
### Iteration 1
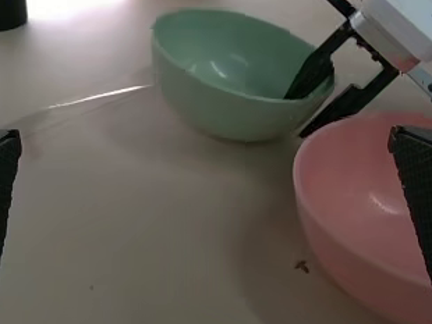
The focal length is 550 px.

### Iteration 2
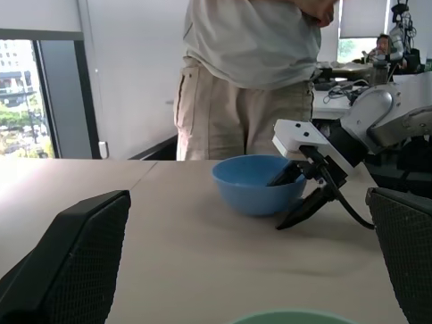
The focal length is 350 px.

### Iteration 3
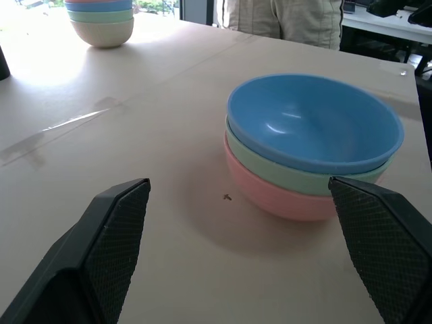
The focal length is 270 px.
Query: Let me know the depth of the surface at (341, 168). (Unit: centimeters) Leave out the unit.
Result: 16.7
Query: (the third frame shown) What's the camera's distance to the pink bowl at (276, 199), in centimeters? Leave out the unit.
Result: 19.1
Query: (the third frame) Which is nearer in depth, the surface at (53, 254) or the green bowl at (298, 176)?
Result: surface at (53, 254)
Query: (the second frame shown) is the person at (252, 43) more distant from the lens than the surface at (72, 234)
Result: Yes.
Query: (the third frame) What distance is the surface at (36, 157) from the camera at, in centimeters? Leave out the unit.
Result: 27.7
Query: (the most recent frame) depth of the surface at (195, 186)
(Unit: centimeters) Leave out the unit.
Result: 25.3
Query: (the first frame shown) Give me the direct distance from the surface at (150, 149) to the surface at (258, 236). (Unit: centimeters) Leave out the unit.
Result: 10.7
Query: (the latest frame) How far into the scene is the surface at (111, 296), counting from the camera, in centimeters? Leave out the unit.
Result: 6.8
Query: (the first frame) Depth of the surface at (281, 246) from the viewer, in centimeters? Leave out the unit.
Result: 30.1
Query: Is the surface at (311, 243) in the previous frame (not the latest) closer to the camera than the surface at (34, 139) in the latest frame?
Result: No.
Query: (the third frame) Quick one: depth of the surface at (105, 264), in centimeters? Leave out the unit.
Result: 6.5
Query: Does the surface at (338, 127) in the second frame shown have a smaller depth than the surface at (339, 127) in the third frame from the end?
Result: No.
